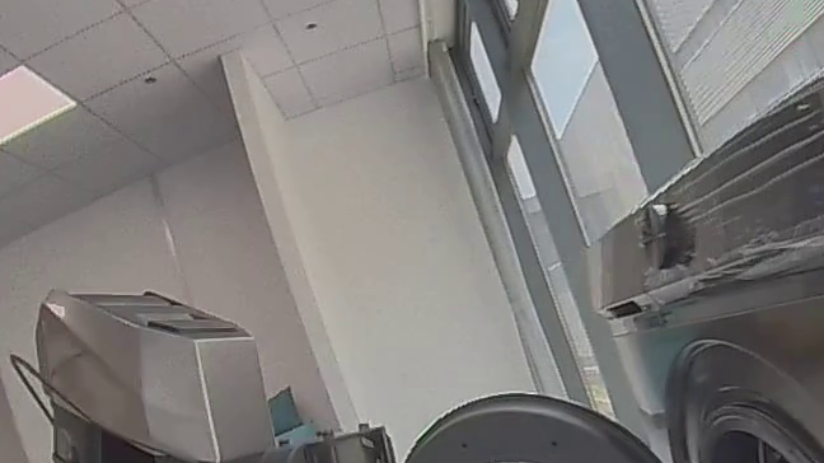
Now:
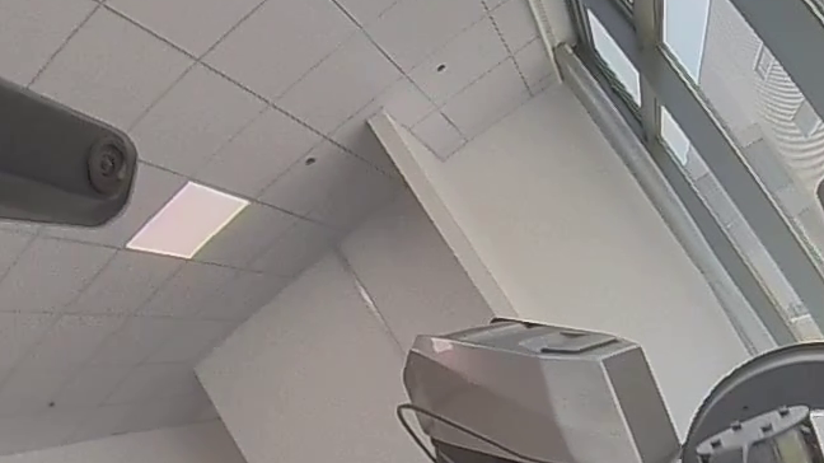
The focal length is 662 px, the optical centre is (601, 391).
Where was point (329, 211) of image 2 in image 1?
[155, 138]
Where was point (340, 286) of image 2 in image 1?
[145, 219]
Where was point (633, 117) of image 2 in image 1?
[485, 133]
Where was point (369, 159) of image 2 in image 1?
[211, 96]
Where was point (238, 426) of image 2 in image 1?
[1, 339]
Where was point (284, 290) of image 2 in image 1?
[87, 207]
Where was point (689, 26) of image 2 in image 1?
[569, 64]
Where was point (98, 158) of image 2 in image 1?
out of view
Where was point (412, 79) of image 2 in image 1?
[279, 29]
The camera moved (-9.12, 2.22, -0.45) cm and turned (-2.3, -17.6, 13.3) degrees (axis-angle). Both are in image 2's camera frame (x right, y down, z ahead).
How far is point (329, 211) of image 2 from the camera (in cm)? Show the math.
Match in image 1: (155, 138)
Lens distortion: too large to triangulate
Depth: about 443.0 cm
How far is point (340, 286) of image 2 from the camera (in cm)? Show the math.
Match in image 1: (145, 219)
Lens distortion: too large to triangulate
Depth: about 493.0 cm
